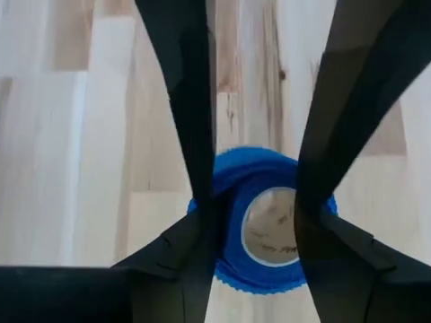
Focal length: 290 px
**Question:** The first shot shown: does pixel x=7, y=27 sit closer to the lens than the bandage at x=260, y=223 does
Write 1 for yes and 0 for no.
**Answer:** 0

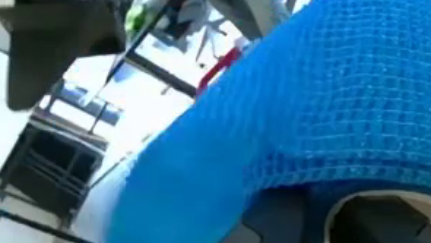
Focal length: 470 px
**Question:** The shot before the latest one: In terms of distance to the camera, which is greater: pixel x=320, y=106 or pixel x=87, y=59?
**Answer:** pixel x=87, y=59

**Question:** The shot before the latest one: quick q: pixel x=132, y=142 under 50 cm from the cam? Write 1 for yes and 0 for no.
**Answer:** 1

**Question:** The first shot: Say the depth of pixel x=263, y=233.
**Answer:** 10.6 cm

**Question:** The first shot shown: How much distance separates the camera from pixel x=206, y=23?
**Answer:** 6.7 cm

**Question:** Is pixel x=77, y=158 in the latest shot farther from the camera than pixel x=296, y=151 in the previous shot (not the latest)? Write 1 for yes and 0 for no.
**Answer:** 1

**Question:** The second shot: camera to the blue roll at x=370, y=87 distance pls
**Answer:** 9.1 cm

